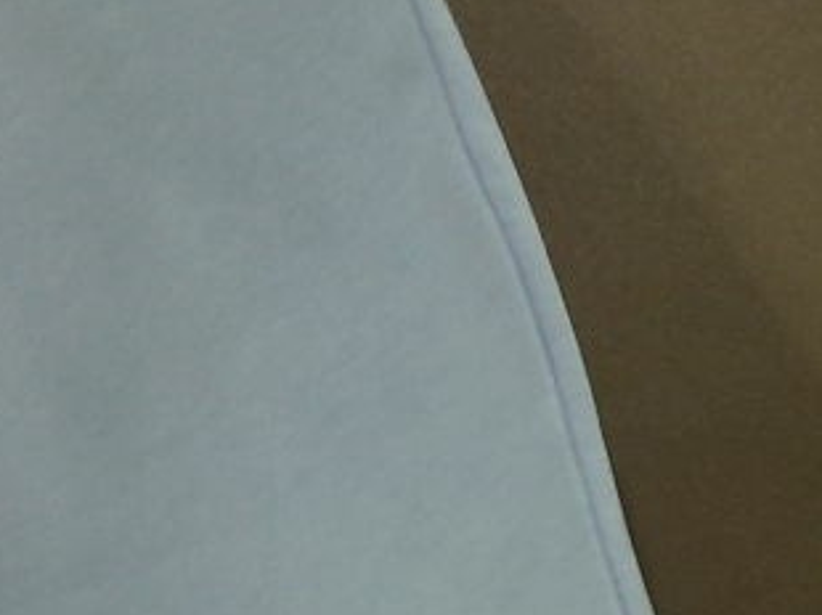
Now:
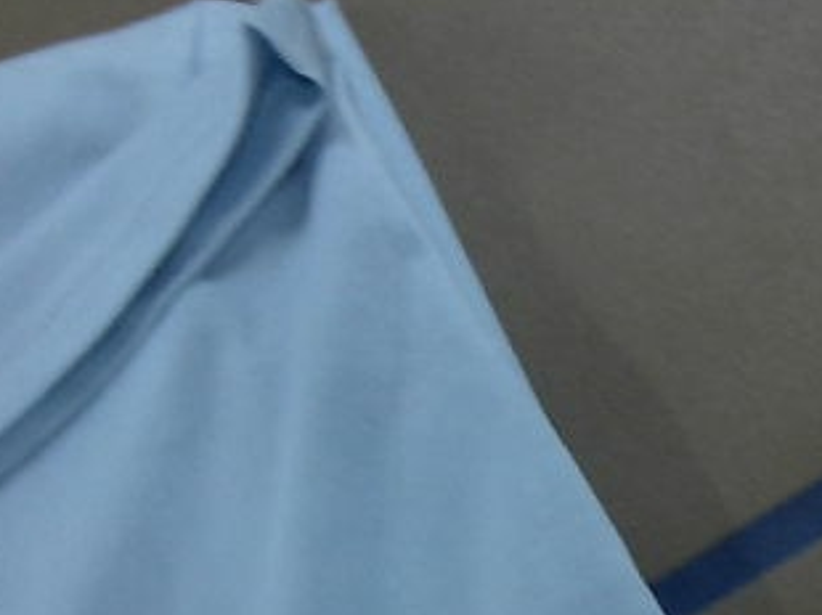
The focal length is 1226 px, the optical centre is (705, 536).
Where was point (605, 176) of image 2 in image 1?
out of view
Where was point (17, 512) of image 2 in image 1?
out of view
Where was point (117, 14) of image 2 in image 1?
out of view
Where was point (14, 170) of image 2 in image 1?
out of view
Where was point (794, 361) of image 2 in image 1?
out of view
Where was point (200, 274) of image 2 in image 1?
out of view
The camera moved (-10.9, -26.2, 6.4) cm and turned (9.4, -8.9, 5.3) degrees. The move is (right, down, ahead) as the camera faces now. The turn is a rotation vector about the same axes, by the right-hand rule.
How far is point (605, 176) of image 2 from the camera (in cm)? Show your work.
Same point in image 1: out of view, so can't triangulate
Depth by eye ≈ 24.6 cm
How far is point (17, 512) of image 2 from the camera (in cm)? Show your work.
Same point in image 1: out of view, so can't triangulate
Depth by eye ≈ 26.0 cm
